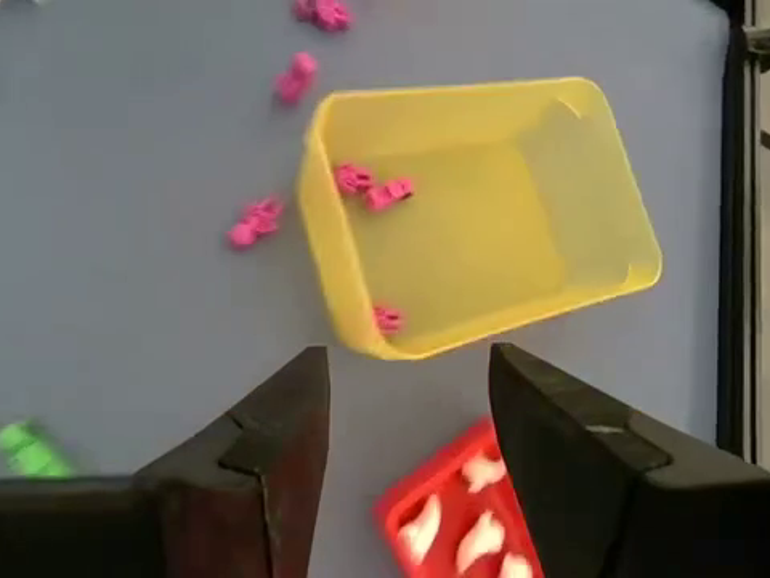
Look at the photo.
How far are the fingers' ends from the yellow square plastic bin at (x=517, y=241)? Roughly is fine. 25 centimeters
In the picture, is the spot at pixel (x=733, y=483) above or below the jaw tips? below
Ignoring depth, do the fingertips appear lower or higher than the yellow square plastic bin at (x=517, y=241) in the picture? lower
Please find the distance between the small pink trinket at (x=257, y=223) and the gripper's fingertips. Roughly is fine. 18 centimeters
